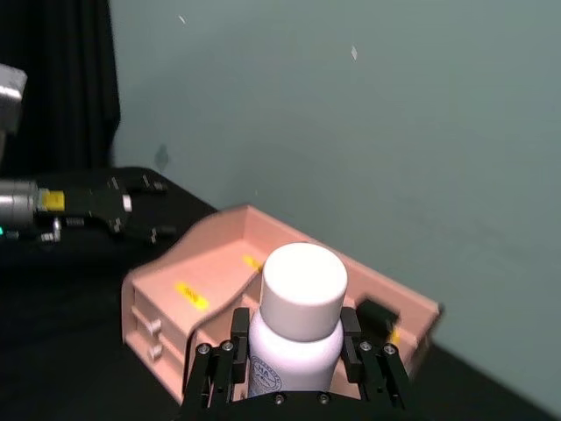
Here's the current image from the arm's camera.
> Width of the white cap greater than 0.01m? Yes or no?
yes
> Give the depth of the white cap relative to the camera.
about 0.13m
